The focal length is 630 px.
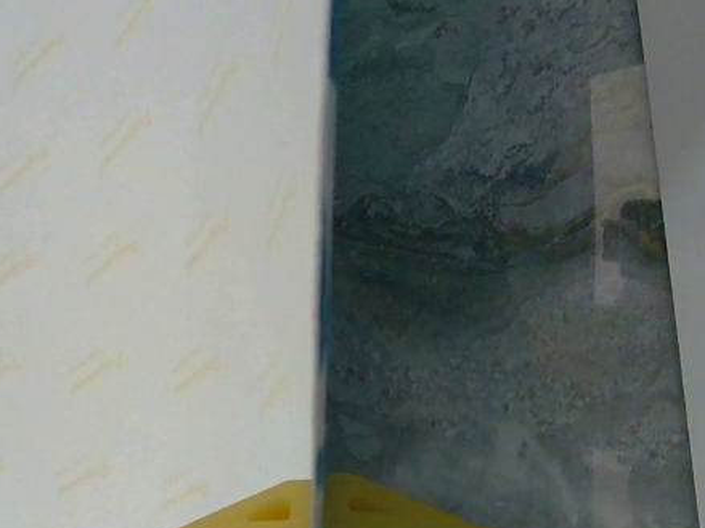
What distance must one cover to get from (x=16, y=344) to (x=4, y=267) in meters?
0.033

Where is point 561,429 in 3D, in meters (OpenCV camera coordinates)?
(0.058, 0.046, 0.179)

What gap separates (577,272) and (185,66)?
149 mm

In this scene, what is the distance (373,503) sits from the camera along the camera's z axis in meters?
0.082

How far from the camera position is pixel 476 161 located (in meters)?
0.186

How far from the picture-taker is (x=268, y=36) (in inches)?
8.23

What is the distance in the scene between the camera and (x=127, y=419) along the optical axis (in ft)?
0.771

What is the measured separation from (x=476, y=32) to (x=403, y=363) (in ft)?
0.330

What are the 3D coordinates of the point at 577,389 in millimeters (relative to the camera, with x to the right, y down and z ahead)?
(62, 35, 177)

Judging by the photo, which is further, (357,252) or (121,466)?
(121,466)

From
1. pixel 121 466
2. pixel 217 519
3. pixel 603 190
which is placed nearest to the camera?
pixel 217 519

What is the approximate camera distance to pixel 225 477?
22.0 centimetres

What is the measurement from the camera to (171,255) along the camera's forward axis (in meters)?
0.226

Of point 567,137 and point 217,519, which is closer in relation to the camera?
point 217,519

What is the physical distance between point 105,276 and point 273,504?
180mm

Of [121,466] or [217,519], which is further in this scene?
[121,466]

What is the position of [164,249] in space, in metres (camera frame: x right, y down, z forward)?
(-0.069, -0.005, 0.227)

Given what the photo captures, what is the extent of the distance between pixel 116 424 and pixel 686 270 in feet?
0.657

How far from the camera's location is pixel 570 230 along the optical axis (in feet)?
0.581

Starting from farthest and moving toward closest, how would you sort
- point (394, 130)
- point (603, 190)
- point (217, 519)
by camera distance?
point (394, 130), point (603, 190), point (217, 519)

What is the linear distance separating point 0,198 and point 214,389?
0.128m

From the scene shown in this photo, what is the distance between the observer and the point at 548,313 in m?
0.180

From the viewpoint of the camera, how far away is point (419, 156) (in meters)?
0.192
